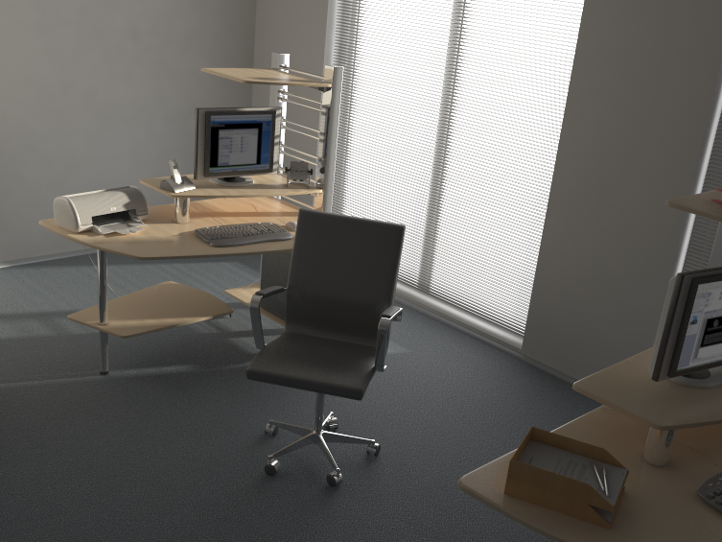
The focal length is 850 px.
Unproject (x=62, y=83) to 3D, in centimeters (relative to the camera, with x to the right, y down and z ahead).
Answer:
(-191, -120, 558)

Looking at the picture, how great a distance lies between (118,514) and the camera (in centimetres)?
334

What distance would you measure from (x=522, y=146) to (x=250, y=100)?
244cm

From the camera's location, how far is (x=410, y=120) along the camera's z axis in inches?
217

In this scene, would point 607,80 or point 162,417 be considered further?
point 607,80

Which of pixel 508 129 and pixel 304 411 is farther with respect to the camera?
pixel 508 129

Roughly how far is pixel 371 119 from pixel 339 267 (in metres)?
2.23

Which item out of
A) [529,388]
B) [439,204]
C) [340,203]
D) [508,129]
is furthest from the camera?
[340,203]

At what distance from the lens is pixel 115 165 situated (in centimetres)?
600

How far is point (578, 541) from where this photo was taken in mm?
2230

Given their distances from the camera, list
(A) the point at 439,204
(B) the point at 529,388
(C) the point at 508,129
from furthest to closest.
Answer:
(A) the point at 439,204 > (C) the point at 508,129 > (B) the point at 529,388

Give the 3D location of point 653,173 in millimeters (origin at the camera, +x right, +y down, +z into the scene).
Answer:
(1477, -494, 4255)

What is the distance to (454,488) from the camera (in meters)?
3.70

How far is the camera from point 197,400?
13.9 ft

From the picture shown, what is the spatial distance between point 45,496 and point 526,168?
3.05m

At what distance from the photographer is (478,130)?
17.3 feet

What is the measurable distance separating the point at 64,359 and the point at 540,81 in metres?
3.04

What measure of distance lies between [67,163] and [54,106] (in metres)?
0.39

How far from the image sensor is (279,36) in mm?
6241

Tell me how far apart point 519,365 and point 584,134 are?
138cm

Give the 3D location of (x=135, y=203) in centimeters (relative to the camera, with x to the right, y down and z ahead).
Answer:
(-115, -34, 441)

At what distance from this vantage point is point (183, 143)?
249 inches

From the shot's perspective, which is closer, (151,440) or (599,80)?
(151,440)
